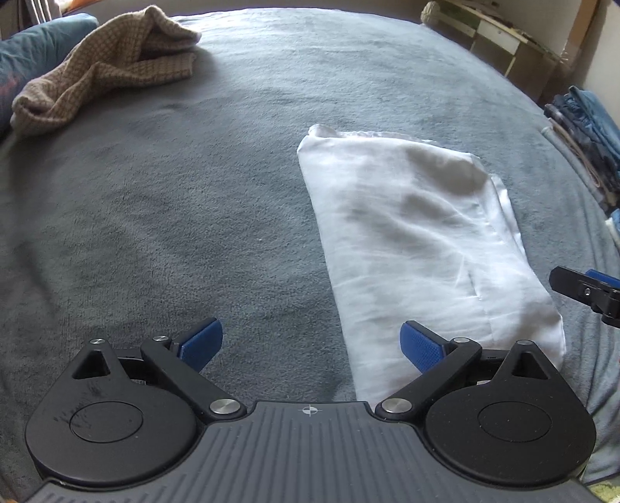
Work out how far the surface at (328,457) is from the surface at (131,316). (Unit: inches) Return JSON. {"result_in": 7.6}
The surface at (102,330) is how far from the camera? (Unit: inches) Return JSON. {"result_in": 6.7}
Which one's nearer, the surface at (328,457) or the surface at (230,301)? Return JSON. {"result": "surface at (328,457)"}
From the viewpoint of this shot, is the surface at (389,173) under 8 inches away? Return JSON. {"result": false}
